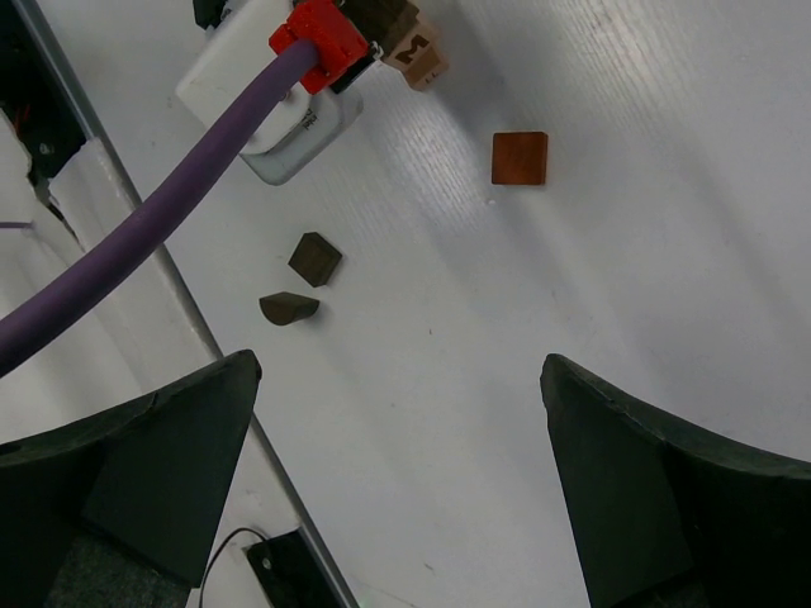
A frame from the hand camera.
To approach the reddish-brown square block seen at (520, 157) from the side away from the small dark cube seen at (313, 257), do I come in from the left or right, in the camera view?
right
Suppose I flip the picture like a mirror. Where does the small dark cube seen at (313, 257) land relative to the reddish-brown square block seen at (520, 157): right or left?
right
